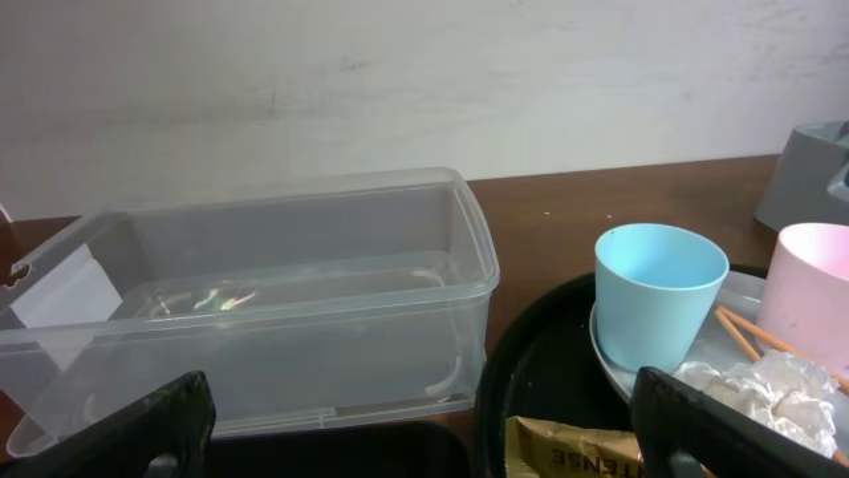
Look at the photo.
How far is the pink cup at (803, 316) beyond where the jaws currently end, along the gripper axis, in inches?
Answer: 5.7 inches
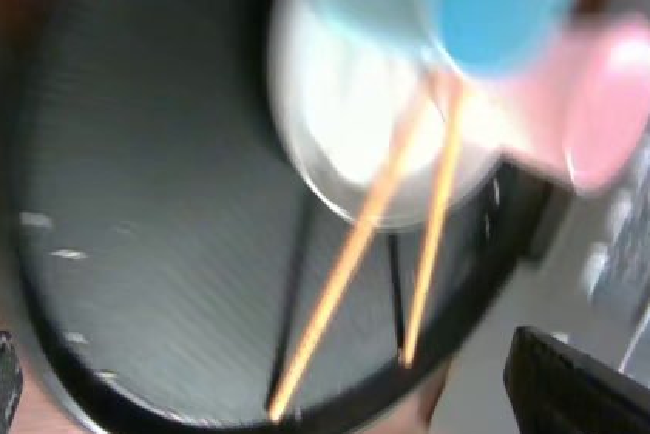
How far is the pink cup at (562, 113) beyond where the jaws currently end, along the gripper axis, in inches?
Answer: 5.6 inches
